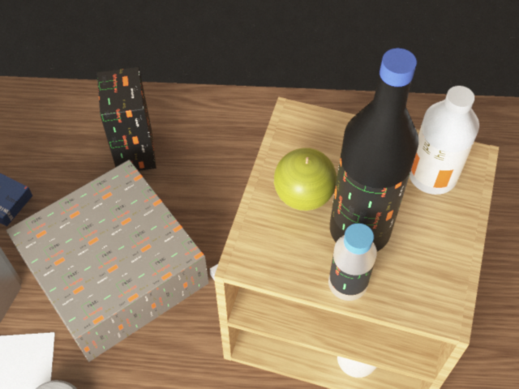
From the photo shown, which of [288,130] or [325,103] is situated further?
[325,103]

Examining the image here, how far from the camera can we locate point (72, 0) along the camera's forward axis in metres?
2.672

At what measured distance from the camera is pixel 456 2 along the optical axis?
266.6 cm

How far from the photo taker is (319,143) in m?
0.981

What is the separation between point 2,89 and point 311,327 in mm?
783

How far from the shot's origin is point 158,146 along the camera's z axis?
1330 mm

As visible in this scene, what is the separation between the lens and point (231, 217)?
4.108ft

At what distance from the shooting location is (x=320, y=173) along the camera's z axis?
0.876 metres

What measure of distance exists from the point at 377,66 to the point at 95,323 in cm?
170.4

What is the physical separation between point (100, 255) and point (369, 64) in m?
1.620

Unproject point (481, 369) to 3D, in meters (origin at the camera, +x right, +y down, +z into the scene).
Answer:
(0.332, 0.263, 1.113)

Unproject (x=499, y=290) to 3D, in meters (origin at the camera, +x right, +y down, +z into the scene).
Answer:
(0.381, 0.153, 1.181)

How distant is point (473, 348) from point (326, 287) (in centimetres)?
37.9

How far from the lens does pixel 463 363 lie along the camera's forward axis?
1.118 meters

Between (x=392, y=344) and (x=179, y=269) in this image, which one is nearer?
(x=392, y=344)

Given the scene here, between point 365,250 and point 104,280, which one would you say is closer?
point 365,250

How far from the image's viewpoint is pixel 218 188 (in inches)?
50.51
